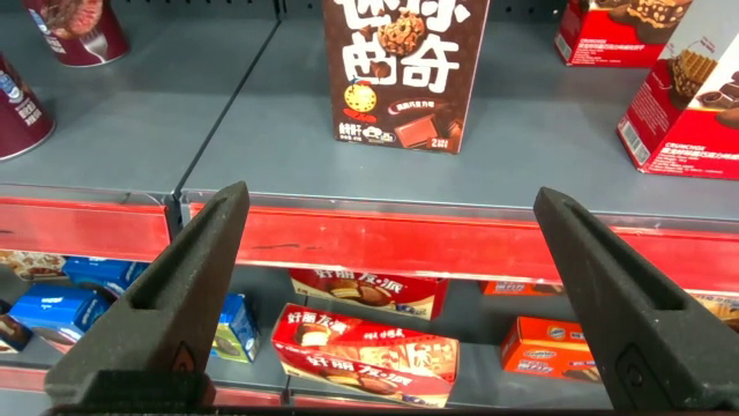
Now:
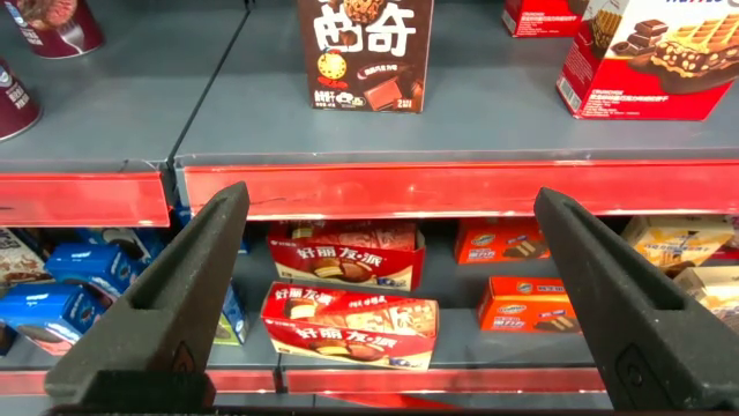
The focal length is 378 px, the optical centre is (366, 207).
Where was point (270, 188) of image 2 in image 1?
[283, 233]
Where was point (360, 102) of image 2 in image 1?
[390, 138]
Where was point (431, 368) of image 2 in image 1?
[447, 406]
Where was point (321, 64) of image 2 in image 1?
[348, 95]
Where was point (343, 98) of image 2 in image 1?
[371, 133]
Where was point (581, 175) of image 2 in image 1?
[646, 245]
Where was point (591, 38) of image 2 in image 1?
[670, 82]
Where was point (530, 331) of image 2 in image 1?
[558, 377]
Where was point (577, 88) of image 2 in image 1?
[646, 138]
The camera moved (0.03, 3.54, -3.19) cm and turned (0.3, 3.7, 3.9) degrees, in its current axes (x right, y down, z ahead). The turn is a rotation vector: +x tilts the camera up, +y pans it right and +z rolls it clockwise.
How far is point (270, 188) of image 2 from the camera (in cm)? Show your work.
Match in image 1: (283, 233)
Lens distortion: small
Corrected for the turn = (283, 233) rotated by (-0.3, -3.7, -3.9) degrees = (259, 242)
Parallax in y = 242 - 188 = 54 px
Pixels from centre = 242 - 207 = 35 px
Depth = (focal length * move down - pixels from centre * move ahead) / parallax = (378 * 3.54 - 35 * (-3.19)) / 54 = (1338.12 - (-111.65)) / 54 = 1449.77 / 54 = 26.8 cm
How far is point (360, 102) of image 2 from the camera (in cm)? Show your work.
Match in image 1: (390, 138)
Lens distortion: small
Corrected for the turn = (390, 138) rotated by (-0.3, -3.7, -3.9) degrees = (361, 140)
Parallax in y = 140 - 102 = 38 px
Pixels from centre = 140 - 207 = -67 px
Depth = (focal length * move down - pixels from centre * move ahead) / parallax = (378 * 3.54 - (-67) * (-3.19)) / 38 = (1338.12 - 213.73) / 38 = 1124.39 / 38 = 29.6 cm
